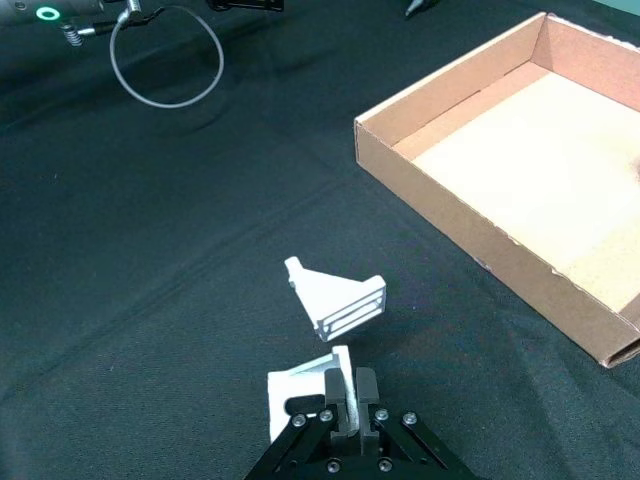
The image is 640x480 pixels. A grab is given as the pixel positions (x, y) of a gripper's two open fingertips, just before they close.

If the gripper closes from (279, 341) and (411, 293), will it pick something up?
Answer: Yes

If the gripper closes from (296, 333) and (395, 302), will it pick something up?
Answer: Yes

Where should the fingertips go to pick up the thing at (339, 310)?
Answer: [[259, 295], [415, 325]]

